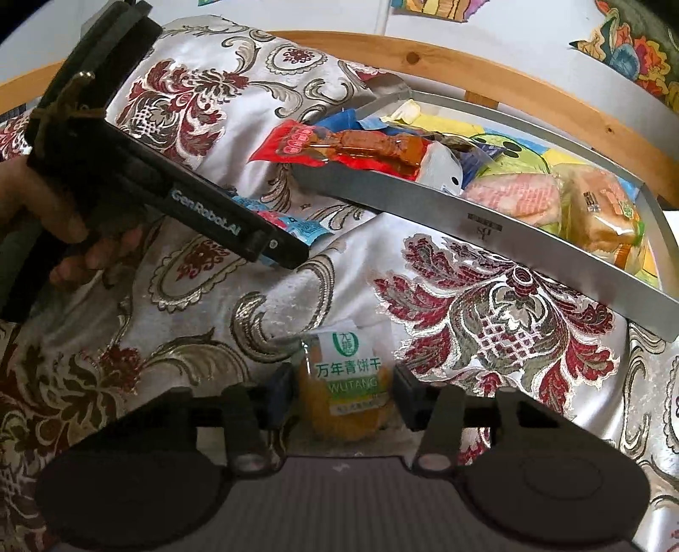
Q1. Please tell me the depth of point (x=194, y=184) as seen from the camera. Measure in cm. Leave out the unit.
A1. 11.0

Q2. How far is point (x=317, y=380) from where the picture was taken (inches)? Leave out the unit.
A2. 4.7

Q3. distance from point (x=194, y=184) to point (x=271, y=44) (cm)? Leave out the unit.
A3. 32.9

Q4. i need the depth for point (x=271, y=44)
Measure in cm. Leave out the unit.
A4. 29.6

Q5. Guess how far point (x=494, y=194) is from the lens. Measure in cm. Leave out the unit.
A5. 19.1

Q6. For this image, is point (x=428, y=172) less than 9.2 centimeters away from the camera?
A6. no

